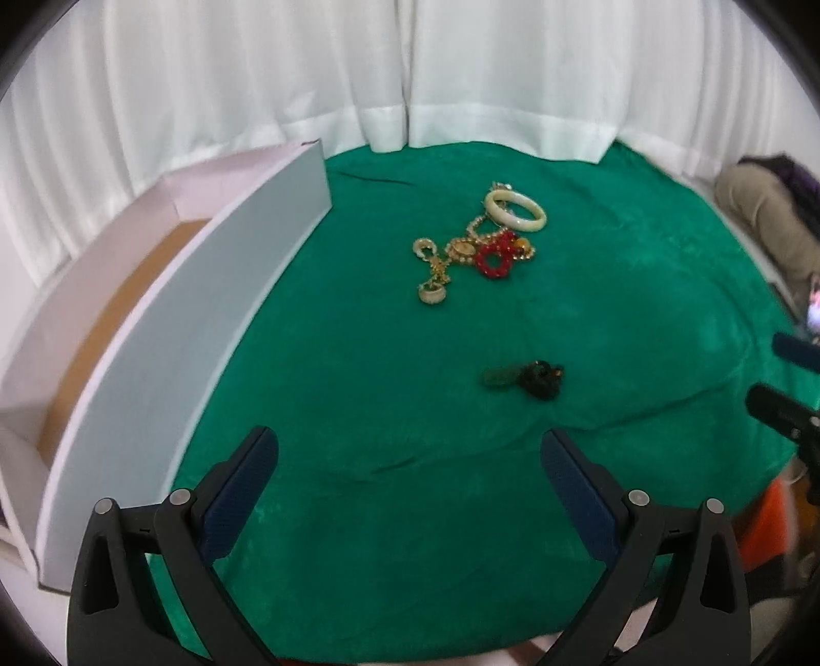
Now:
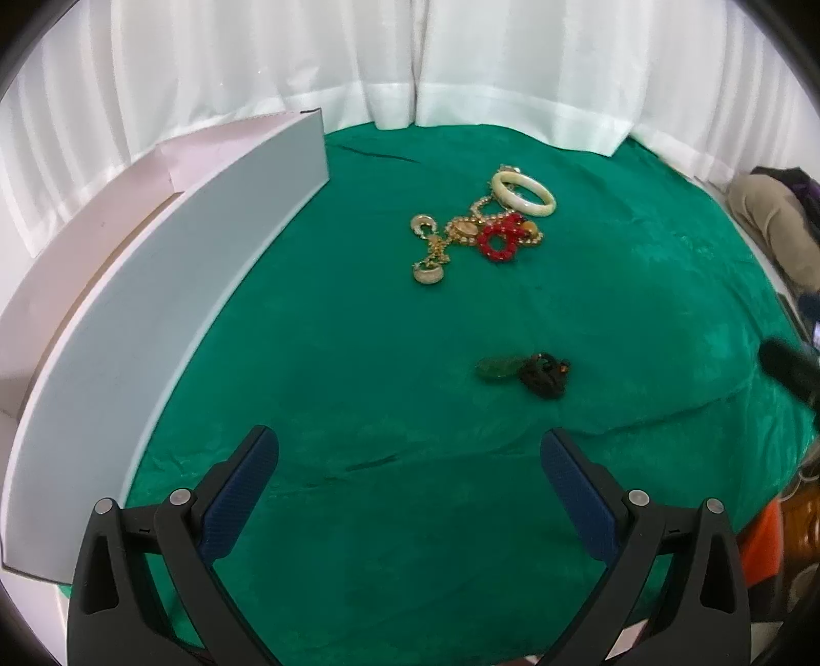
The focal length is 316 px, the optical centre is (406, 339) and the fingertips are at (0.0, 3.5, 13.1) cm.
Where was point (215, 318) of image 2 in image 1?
[237, 345]
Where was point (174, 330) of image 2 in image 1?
[200, 358]
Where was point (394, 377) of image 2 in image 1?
[408, 390]
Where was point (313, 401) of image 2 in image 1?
[336, 415]
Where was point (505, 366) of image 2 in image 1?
[505, 374]
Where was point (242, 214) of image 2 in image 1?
[254, 248]
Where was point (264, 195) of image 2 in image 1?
[273, 228]
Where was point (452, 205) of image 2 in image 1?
[449, 227]
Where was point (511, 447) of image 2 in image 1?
[514, 444]
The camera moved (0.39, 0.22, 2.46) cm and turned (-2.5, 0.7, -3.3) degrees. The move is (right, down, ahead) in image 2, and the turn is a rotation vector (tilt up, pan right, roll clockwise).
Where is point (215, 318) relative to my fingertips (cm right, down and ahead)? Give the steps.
Match in image 1: (237, 345)
Lens distortion: too large to triangulate
Estimated depth: about 22.3 cm
Right of the camera: about -15.6 cm
Down from the camera: about -1.7 cm
From the fingertips = (right, down, depth) - fingertips = (-15.6, -1.7, 22.3) - (0.0, 3.5, 13.1) = (-15.6, -5.2, 9.2) cm
Is that point where the fingertips would close? no
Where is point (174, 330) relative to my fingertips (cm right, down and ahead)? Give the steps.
Match in image 1: (200, 358)
Lens distortion: too large to triangulate
Estimated depth: about 18.4 cm
Right of the camera: about -16.9 cm
Down from the camera: about -0.7 cm
From the fingertips = (right, down, depth) - fingertips = (-16.9, -0.7, 18.4) - (0.0, 3.5, 13.1) = (-16.9, -4.2, 5.3) cm
Is that point where the fingertips would close? no
